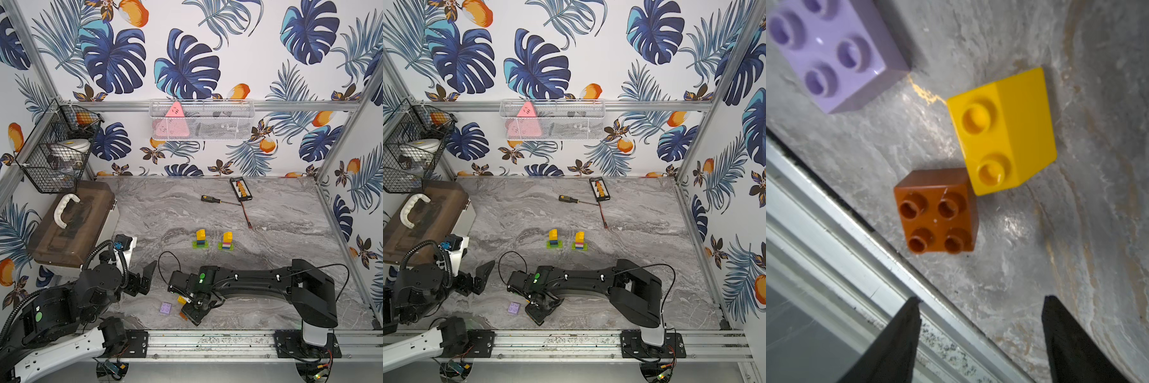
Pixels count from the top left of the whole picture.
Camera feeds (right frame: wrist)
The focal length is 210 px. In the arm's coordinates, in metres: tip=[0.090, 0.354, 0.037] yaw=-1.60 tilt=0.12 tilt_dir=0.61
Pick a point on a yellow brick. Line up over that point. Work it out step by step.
Yellow brick: at (1005, 132)
Spot straight below the gripper: (989, 263)
Offset right in the picture ≈ 0.006 m
Offset up in the picture ≈ 0.072 m
Picture right, in the arm's axes = (cos(yaw), sin(yaw)) = (cos(-1.60), sin(-1.60)) = (-0.029, -1.000)
Picture up, in the arm's axes = (-sin(yaw), cos(yaw)) = (1.000, -0.029)
Move = offset right * picture right + offset up * picture up = 0.006 * (-0.029, -1.000) + 0.072 * (1.000, -0.029) = (0.072, -0.008) m
New position = tip + move = (0.090, 0.354) + (0.072, -0.008) = (0.162, 0.346) m
Distance to move = sqrt(0.072^2 + (-0.008)^2) = 0.072 m
Lined up to begin with (within 0.02 m)? 0.072 >= 0.02, so no
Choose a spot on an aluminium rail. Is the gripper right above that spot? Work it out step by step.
Aluminium rail: at (812, 212)
Spot straight below the gripper: (989, 263)
Offset right in the picture ≈ -0.099 m
Offset up in the picture ≈ 0.026 m
Picture right, in the arm's axes = (cos(yaw), sin(yaw)) = (cos(-1.60), sin(-1.60)) = (-0.029, -1.000)
Picture up, in the arm's axes = (-sin(yaw), cos(yaw)) = (1.000, -0.029)
Move = offset right * picture right + offset up * picture up = -0.099 * (-0.029, -1.000) + 0.026 * (1.000, -0.029) = (0.029, 0.098) m
New position = tip + move = (0.090, 0.354) + (0.029, 0.098) = (0.119, 0.452) m
Distance to move = sqrt(0.029^2 + 0.098^2) = 0.102 m
Lined up (within 0.02 m)? 0.102 >= 0.02, so no
